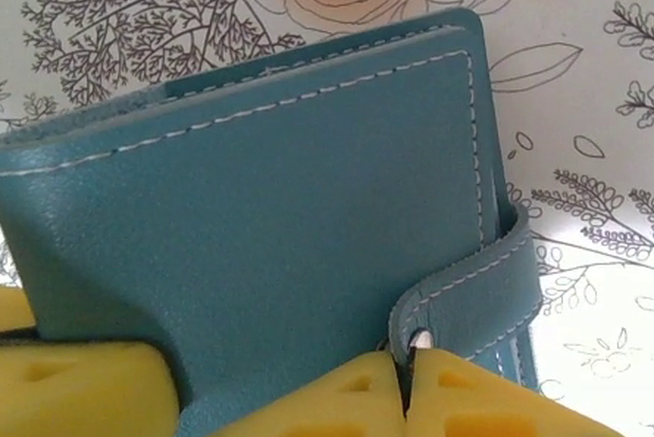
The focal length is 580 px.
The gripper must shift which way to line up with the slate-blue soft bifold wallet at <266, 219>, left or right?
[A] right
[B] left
B
